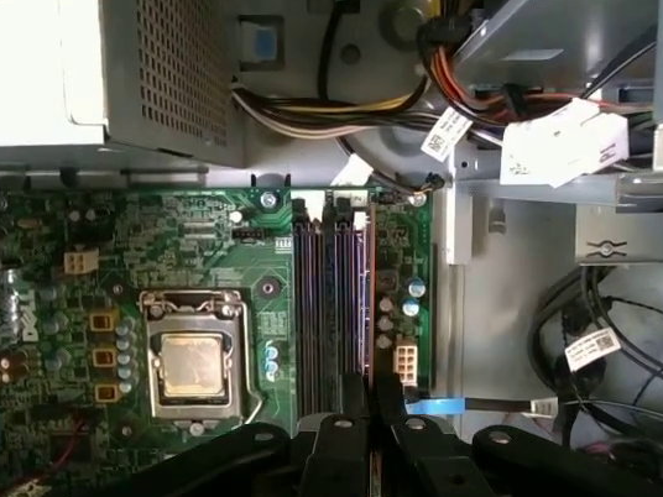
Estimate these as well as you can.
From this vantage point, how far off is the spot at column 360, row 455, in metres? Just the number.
0.098
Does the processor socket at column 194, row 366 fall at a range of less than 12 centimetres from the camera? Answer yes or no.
No
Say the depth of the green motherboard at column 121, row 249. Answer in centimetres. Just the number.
24.1
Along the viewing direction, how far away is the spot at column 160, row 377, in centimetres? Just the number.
24.4
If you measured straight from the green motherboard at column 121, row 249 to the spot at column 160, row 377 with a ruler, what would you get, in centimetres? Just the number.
6.7
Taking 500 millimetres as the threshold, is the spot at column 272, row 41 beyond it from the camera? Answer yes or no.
No
